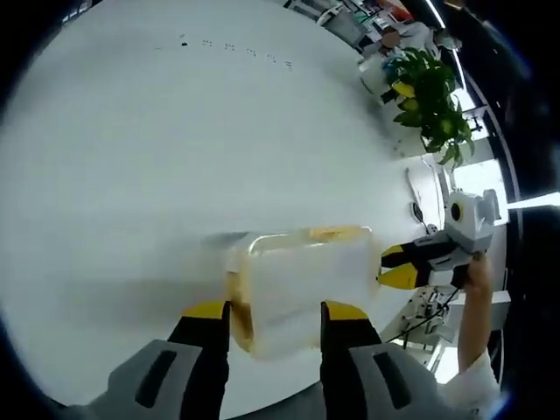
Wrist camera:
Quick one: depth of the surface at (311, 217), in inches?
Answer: 10
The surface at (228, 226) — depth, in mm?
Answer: 188
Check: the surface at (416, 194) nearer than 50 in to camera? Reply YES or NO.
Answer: YES
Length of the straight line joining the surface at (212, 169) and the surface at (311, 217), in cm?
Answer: 14
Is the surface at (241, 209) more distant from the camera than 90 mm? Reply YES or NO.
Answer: YES
